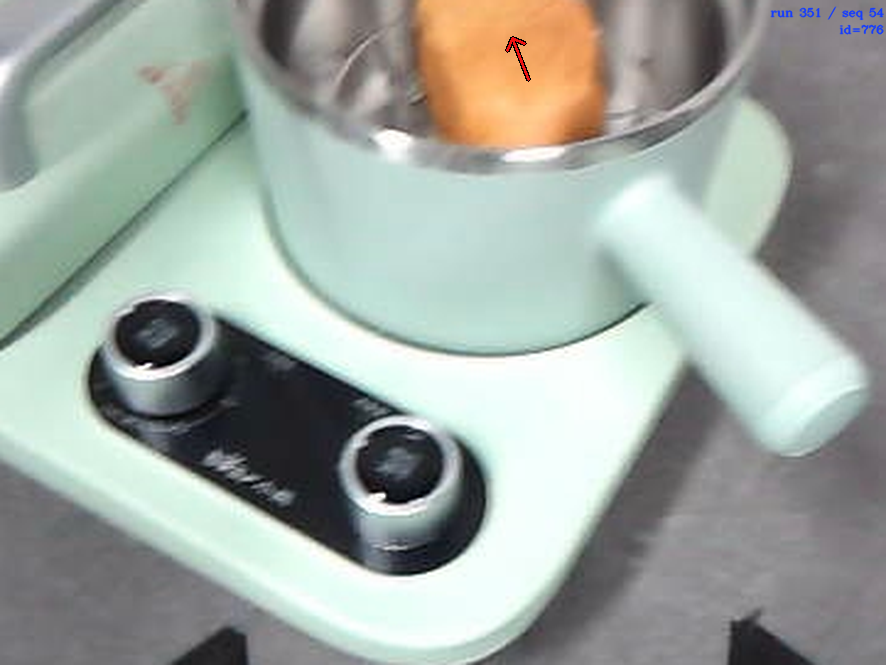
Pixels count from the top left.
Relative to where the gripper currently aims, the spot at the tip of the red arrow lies 0.7 centimeters right and 5.3 centimeters up.
